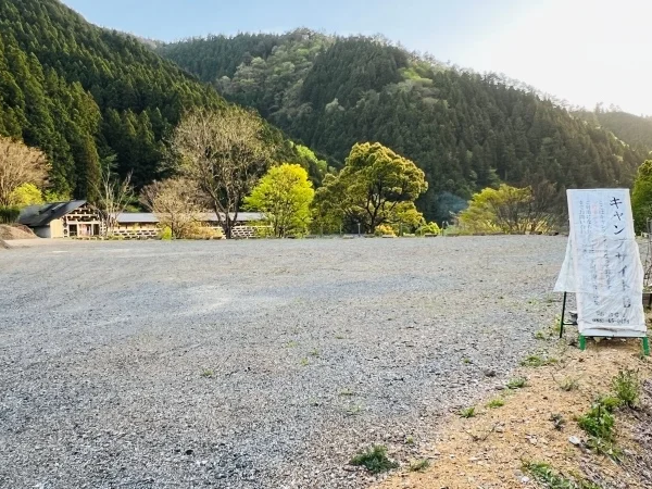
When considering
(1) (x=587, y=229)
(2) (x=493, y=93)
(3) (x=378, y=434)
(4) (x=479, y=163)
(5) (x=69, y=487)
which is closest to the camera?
(5) (x=69, y=487)

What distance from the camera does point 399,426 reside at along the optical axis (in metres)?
2.90

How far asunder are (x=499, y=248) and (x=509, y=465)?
446 inches

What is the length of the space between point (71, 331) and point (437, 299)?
164 inches

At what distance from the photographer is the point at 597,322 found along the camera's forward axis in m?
4.06

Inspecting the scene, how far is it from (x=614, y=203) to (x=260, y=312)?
3.63m

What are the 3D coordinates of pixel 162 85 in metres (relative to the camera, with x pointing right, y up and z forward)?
(-18.03, 17.53, 54.77)

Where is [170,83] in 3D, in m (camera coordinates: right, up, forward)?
(-17.49, 18.07, 55.73)

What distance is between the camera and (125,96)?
53305mm

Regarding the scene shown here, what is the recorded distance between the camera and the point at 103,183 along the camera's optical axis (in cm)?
4230

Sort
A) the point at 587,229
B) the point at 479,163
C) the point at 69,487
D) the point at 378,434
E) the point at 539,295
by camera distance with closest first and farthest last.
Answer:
the point at 69,487 < the point at 378,434 < the point at 587,229 < the point at 539,295 < the point at 479,163

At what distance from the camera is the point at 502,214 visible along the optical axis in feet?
77.8

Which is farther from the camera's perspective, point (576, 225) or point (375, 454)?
point (576, 225)

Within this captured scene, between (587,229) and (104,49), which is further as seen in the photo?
(104,49)

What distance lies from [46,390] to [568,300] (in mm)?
5430

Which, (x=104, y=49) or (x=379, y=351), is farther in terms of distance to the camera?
(x=104, y=49)

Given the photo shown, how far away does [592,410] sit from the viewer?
3058 mm

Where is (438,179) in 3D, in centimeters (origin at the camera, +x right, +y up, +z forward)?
(1126, 649, 5093)

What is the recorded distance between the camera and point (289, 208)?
995 inches

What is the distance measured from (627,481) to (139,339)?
3881 millimetres

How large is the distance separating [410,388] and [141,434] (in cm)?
172

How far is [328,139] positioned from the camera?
6618cm

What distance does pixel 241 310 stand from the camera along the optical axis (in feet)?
19.2
